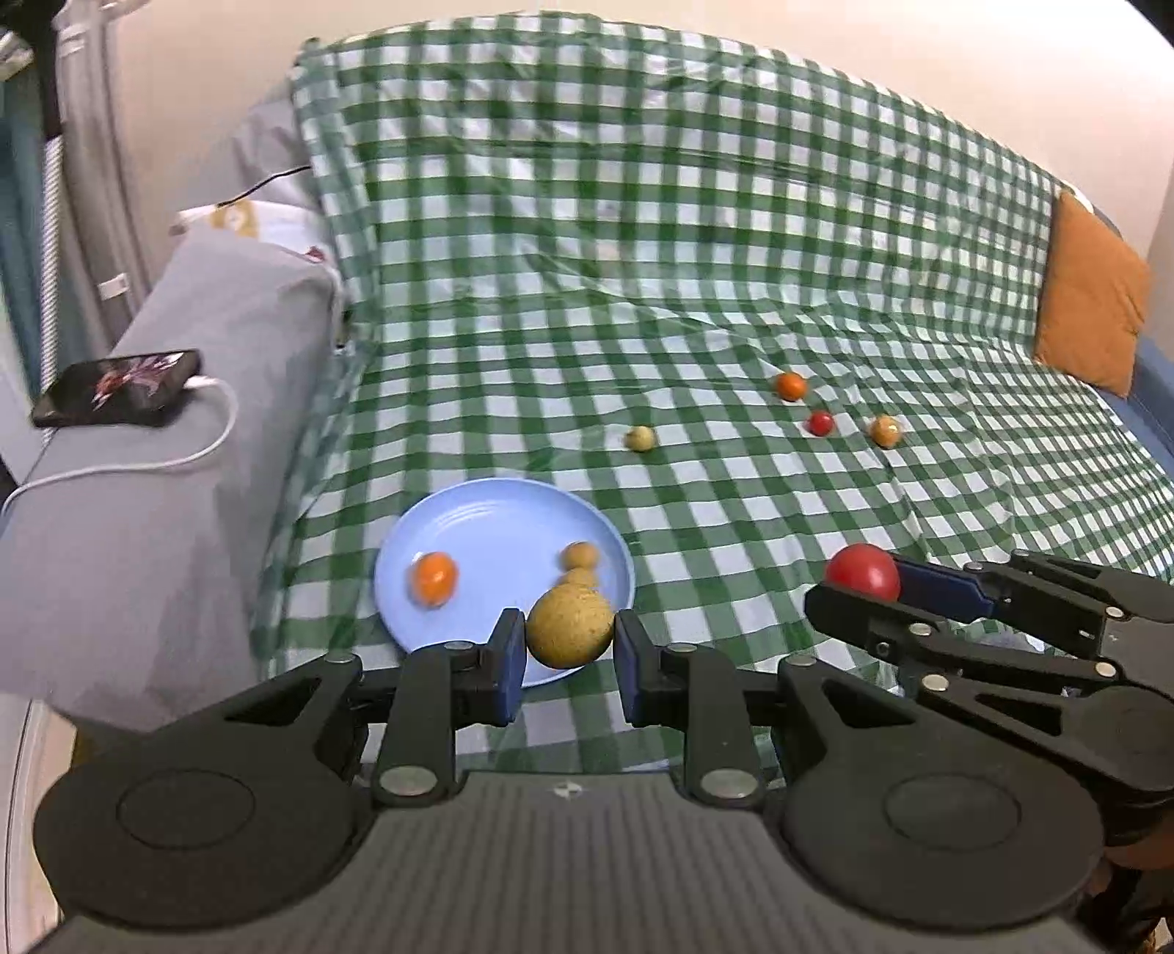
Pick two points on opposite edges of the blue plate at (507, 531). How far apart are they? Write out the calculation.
Real size ≈ 19.6 cm
Edges: (374, 586), (614, 529)
Apparent size = √((614 − 374)² + (586 − 529)²) = 247 px
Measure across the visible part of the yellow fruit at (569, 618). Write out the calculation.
Real size ≈ 2.3 cm
Edges: (569, 585), (569, 668)
Apparent size = 668 − 585 = 83 px
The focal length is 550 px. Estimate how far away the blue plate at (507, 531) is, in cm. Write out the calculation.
Depth = focal length × real size / apparent size = 550 × 19.6 / 247 = 43.6 cm
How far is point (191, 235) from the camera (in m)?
0.43
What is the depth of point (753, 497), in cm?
52.0
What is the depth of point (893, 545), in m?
0.48
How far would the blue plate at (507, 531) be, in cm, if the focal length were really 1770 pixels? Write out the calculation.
Depth = focal length × real size / apparent size = 1770 × 19.6 / 247 = 140.5 cm
